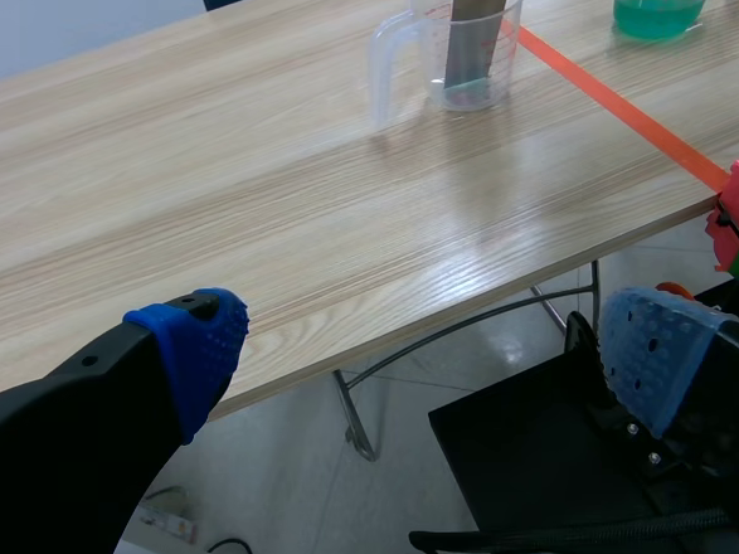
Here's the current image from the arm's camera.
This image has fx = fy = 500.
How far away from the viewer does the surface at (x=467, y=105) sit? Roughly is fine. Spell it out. forty-three centimetres
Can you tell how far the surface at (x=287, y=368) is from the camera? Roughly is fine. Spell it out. thirty-one centimetres
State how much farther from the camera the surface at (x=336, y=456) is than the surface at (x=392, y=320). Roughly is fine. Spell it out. seventy-one centimetres
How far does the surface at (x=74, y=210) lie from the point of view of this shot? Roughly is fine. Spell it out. forty-five centimetres
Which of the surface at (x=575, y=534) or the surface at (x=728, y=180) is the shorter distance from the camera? the surface at (x=728, y=180)
